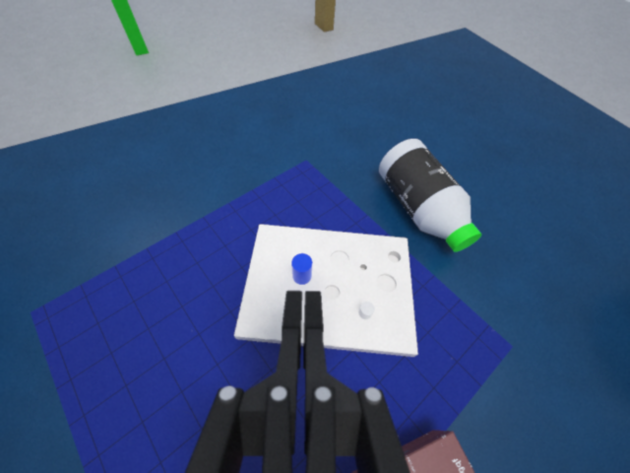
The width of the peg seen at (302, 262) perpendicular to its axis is 0.7in.
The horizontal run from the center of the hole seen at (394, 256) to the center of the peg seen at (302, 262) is 3.8in.
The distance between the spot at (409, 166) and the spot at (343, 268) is 5.1in.
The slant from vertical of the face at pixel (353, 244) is 90°.
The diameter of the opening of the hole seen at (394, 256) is 0.5in.
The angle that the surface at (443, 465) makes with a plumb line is 90°.
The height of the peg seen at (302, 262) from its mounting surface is 1.1in.
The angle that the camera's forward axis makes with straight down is 32°.
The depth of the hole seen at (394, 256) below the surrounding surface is 0.4in.
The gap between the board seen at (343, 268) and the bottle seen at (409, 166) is 0.7in.
